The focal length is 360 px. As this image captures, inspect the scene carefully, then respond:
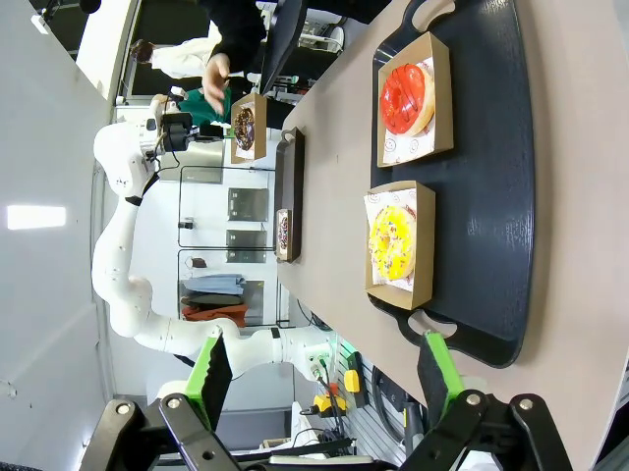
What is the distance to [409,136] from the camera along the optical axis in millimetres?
391

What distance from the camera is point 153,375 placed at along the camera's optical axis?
12.881ft

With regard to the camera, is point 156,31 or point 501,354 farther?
point 156,31

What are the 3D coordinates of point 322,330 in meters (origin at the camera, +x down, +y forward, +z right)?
(0.280, 1.134, 0.012)

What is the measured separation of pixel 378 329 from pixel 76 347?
11.570 feet

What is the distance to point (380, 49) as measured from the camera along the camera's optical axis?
1.541 feet

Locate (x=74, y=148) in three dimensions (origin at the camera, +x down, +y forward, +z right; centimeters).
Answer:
(-93.6, 284.1, -240.6)

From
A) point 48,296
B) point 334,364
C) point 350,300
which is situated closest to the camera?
point 350,300

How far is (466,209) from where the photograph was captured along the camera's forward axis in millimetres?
341

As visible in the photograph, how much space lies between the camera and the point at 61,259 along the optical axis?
8.790ft

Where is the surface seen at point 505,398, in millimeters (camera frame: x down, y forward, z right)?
(143, 276, 171)

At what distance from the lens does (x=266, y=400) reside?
170.11 inches

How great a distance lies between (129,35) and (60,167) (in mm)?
2129

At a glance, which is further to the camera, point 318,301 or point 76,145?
point 76,145

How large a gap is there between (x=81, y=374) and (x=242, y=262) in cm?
235.2

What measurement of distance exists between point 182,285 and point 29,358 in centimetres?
224.7

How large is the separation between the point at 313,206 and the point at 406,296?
0.512 m

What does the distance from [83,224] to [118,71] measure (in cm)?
197.5

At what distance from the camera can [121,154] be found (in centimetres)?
71.2

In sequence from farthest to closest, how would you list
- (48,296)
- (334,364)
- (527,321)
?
(48,296), (334,364), (527,321)

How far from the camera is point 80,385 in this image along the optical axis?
2.808m

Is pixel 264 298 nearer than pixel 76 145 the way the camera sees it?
No

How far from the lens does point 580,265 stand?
0.708ft
